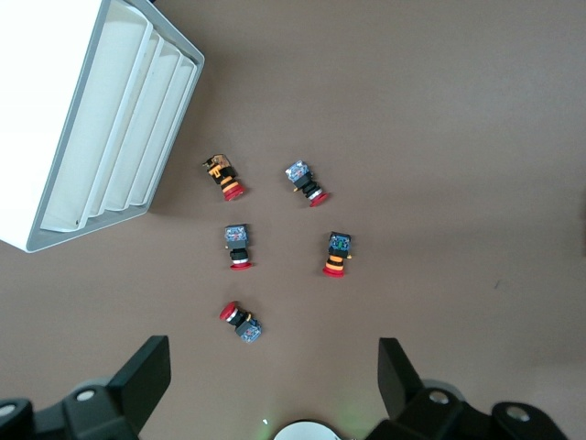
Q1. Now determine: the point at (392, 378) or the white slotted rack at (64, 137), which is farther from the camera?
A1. white slotted rack at (64, 137)

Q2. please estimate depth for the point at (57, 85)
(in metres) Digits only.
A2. 0.323

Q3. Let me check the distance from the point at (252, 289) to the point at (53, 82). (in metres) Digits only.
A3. 0.445

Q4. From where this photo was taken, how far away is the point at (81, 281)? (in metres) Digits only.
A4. 0.669

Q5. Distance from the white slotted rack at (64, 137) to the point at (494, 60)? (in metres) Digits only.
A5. 0.626

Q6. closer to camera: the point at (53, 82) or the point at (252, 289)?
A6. point at (53, 82)

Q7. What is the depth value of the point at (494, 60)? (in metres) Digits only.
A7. 0.577

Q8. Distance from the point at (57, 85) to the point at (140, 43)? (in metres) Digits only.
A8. 0.106

